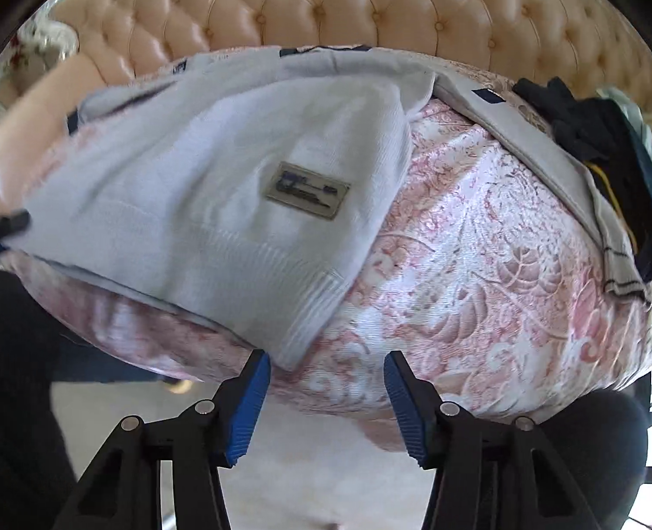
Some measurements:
Of the point at x=323, y=366 and the bedspread at x=482, y=256, the one farther from the camera is the bedspread at x=482, y=256.
The point at x=399, y=208 sits 14.0 centimeters from the camera.
The point at x=359, y=302 appears at a camera distance of 11.7 centimeters.
In this image, the depth of the point at x=368, y=319 is roughly 11.6 centimeters.
The distance separating the bedspread at x=482, y=256 and the point at x=323, y=366 is roughly 10.7 centimeters.
Judging by eye, the point at x=383, y=183 is 13.7 centimeters from the camera.
Going straight from the point at x=344, y=345 to the point at x=359, y=302 covers 2.0 centimeters.
Seen from the camera, the point at x=344, y=345 lies at a depth of 11.3 centimeters.
